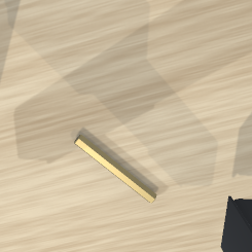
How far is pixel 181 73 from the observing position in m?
0.11

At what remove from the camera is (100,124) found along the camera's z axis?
0.394ft

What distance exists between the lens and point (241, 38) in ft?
0.36

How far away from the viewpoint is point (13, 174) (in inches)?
5.03

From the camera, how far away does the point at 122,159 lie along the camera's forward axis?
0.411ft

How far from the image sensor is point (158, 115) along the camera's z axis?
119 millimetres

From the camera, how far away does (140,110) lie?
0.12 metres
